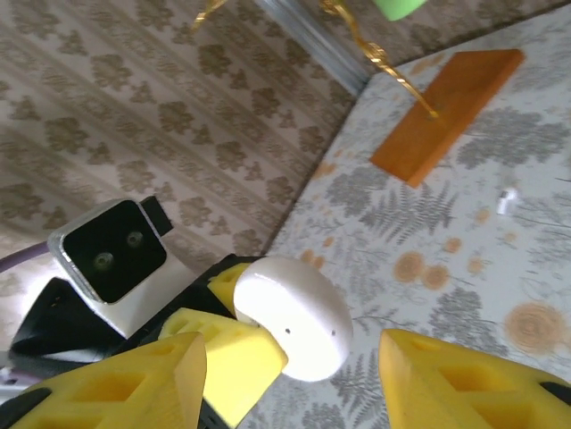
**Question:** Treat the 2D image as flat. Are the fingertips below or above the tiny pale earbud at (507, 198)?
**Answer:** below

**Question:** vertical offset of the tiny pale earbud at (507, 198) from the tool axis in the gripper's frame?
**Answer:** 6.1 cm down

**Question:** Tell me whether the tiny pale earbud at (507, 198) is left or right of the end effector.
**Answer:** right

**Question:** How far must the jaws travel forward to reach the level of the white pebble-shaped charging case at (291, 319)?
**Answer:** 2.0 cm

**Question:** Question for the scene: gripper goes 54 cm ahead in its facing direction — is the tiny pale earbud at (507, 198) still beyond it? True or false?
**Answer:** false

